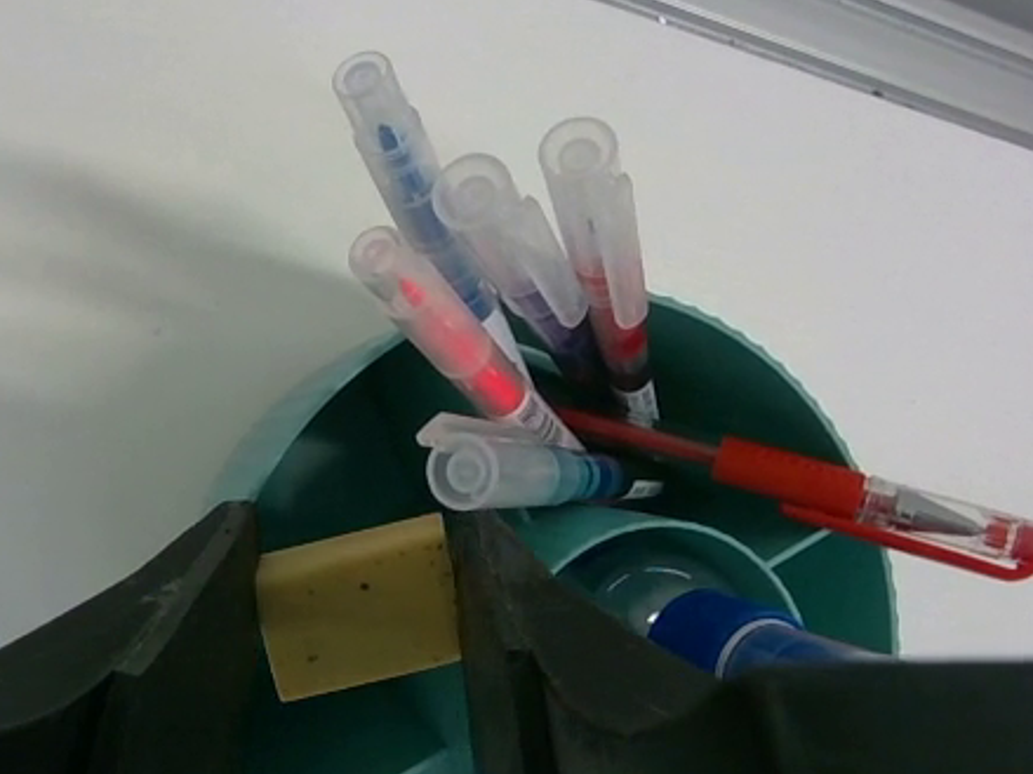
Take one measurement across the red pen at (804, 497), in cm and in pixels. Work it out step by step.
Real size ~ 1.3 cm
Edges: (798, 521), (815, 460)
Apparent size = sqrt((815 - 798)**2 + (521 - 460)**2) = 63 px
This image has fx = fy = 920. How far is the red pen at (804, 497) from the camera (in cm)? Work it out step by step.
Depth = focal length * real size / apparent size = 920 * 1.3 / 63 = 19.0 cm
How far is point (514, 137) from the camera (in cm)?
27.6
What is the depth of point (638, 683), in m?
0.076
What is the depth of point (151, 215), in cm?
24.7
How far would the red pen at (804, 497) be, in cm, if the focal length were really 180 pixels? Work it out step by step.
Depth = focal length * real size / apparent size = 180 * 1.3 / 63 = 3.7 cm
